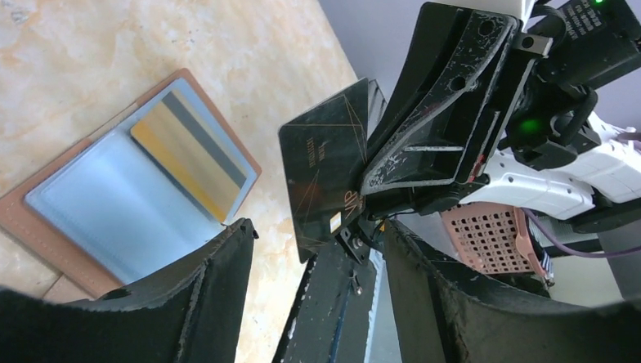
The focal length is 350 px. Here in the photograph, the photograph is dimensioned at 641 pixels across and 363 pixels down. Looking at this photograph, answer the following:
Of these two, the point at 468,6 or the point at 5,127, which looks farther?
the point at 468,6

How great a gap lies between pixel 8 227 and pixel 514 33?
0.885 ft

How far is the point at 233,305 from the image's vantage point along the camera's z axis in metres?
0.11

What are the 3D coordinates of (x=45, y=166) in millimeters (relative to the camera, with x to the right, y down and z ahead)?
(-137, -7, 172)

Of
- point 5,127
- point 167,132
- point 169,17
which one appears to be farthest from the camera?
point 169,17

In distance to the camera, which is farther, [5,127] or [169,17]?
[169,17]

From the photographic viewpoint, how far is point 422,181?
0.713 ft

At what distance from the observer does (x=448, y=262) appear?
9.6 centimetres

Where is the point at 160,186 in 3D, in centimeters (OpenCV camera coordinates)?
(-9.8, 0.3, 21.5)

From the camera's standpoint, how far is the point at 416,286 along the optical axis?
98 millimetres

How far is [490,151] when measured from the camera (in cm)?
22.9

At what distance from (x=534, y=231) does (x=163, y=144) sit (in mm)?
845

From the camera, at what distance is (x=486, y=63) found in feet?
0.63

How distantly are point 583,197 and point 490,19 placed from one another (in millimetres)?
364

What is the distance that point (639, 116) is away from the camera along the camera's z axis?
0.61m

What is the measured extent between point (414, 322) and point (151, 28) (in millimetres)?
262

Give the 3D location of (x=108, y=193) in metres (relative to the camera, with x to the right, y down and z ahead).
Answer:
(-0.113, 0.006, 0.185)

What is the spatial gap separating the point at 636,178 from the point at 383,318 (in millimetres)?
329

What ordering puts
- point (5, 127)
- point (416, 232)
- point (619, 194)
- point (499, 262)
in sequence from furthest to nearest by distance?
point (499, 262) → point (416, 232) → point (619, 194) → point (5, 127)

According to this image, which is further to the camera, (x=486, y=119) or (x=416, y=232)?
(x=416, y=232)

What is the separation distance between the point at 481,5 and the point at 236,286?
0.21 metres

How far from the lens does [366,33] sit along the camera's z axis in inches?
25.76

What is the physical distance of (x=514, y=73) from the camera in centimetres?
21.1
